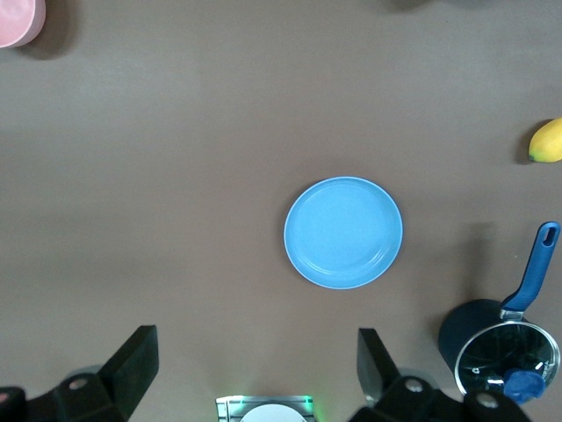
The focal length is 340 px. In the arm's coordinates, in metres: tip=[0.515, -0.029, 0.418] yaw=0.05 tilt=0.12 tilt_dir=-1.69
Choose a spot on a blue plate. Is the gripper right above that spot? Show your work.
Blue plate: at (344, 223)
Going straight down, the gripper lands at: (279, 189)
Gap right in the picture ≈ 0.111 m
Gap up in the picture ≈ -0.060 m
Picture right, in the arm's axes = (cos(yaw), sin(yaw)) = (cos(0.05), sin(0.05)) = (0.999, 0.050)
Picture up, in the arm's axes = (-sin(yaw), cos(yaw)) = (-0.050, 0.999)
Move = gap right × picture right + gap up × picture up = 0.111 × (0.999, 0.050) + (-0.060) × (-0.050, 0.999) = (0.114, -0.054) m
Target = tip + move = (0.515, -0.029) + (0.114, -0.054) = (0.629, -0.083) m
Distance to move = √(0.114² + (-0.054)²) = 0.126 m
Lined up (within 0.02 m)? 0.126 ≥ 0.02, so no
